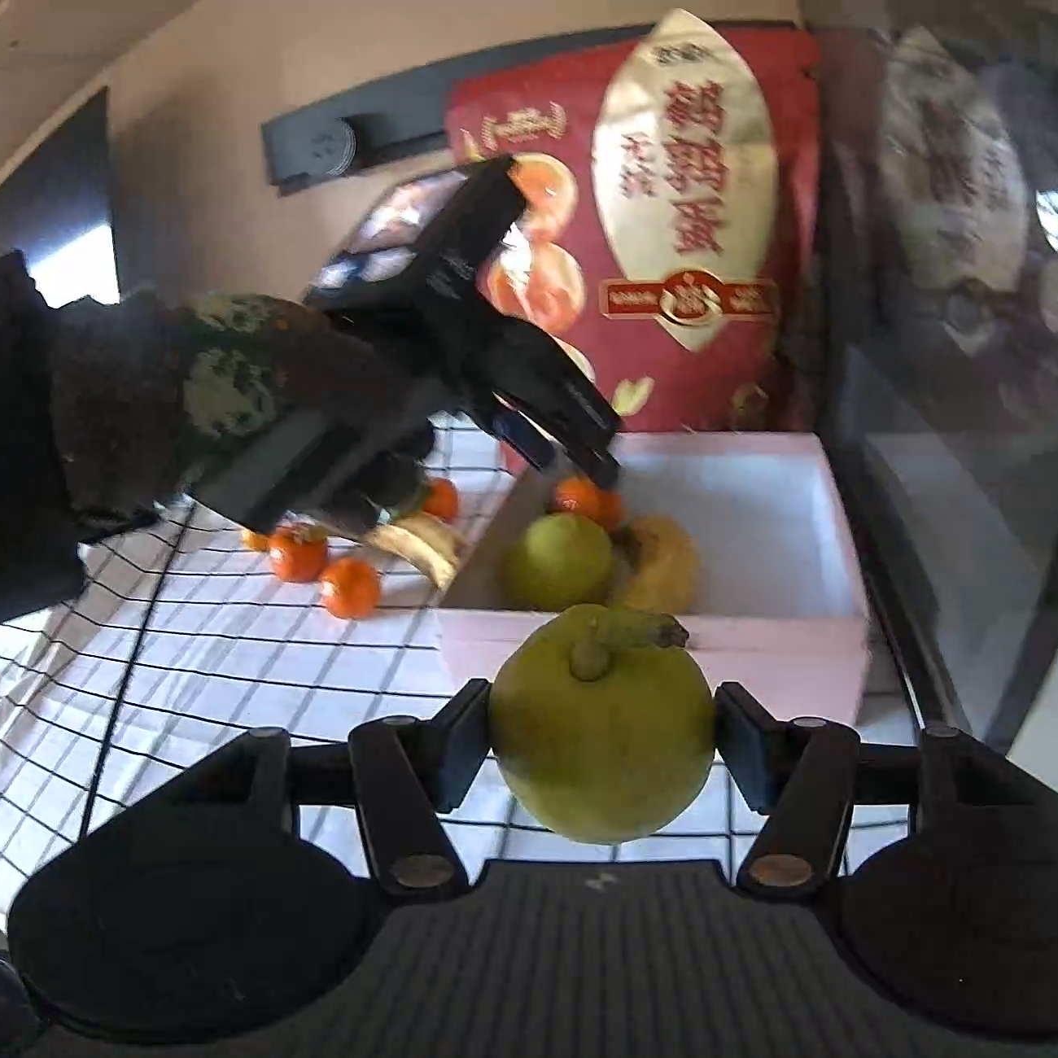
To fit around the yellow fruit at pixel (601, 710), the fingers should spread 0.04 meters.
The range from the camera to the black grid is 0.37 meters.
